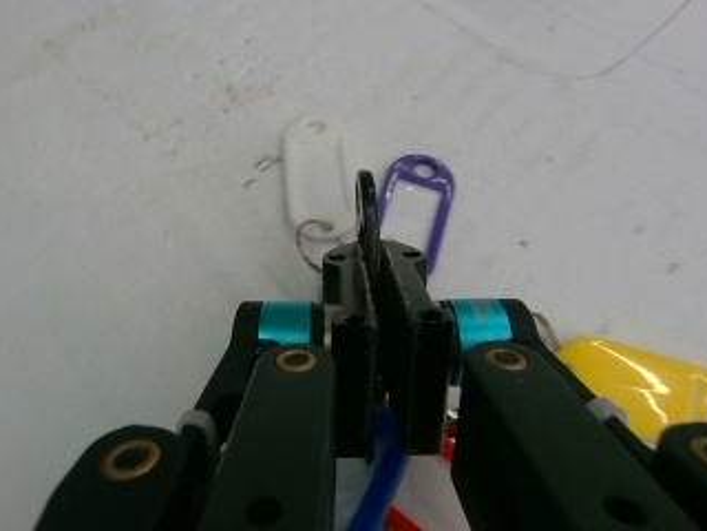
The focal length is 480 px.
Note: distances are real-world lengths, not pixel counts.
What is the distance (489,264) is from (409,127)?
0.055 m

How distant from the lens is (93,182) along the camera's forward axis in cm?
14.5

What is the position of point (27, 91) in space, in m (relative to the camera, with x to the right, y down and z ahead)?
(-0.114, -0.061, 0.159)

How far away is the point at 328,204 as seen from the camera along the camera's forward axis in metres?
0.148

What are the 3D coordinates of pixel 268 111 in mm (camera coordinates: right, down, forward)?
(-29, -53, 163)

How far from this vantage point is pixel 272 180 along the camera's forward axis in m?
0.151

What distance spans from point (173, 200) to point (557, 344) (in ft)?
0.390

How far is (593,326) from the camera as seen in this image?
0.454 feet

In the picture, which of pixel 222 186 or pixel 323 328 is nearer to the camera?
pixel 323 328

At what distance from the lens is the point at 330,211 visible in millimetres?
146

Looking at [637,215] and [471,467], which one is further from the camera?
[637,215]

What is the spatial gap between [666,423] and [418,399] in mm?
79

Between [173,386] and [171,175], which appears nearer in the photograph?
[173,386]

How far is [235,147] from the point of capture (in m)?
0.155

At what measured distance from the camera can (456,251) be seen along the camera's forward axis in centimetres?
14.5

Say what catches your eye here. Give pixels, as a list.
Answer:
- black key (365, 209)

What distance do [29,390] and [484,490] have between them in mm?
112

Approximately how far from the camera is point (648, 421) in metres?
0.123
